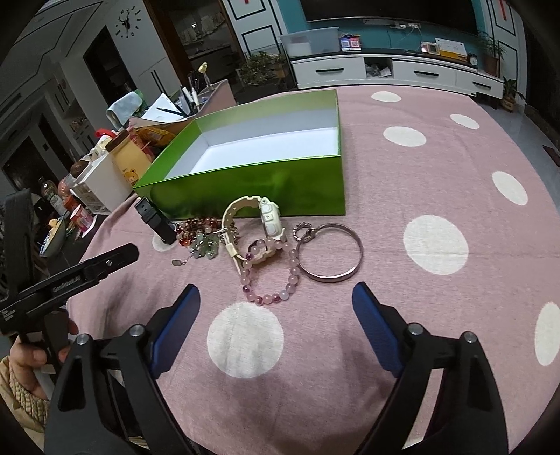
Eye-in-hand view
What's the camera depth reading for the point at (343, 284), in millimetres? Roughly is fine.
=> About 173 millimeters.
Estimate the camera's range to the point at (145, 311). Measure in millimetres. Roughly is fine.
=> About 209 millimeters.
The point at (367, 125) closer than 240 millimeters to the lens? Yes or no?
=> No.
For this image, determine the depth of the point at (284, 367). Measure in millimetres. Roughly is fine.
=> About 142 millimeters.
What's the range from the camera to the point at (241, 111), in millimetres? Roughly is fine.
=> About 343 millimeters.
